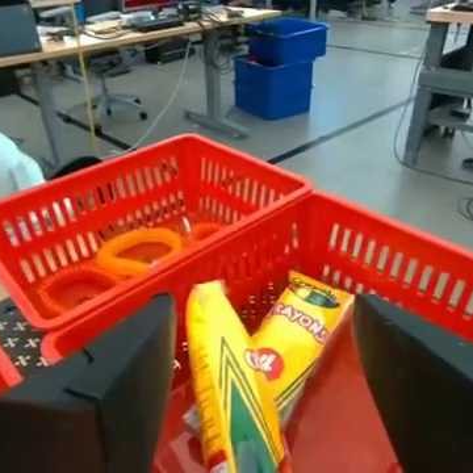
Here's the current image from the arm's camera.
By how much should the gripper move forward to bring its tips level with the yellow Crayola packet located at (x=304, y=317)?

7.4 cm.

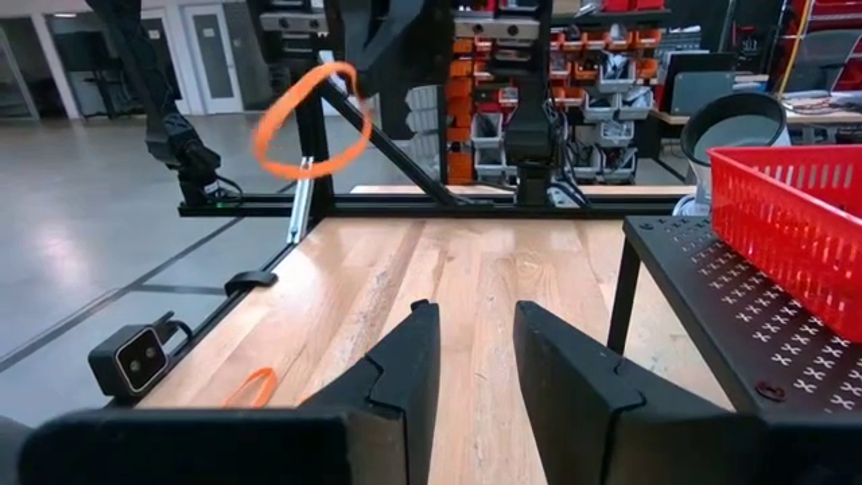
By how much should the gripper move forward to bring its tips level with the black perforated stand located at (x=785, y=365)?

5.6 cm.

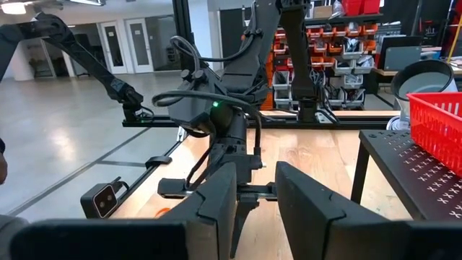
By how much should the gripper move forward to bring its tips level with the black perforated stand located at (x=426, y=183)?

8.5 cm.

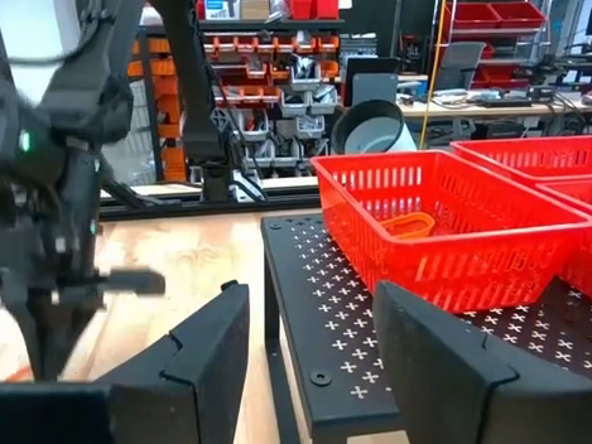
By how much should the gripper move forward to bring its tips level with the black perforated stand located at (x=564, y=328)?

8.5 cm.

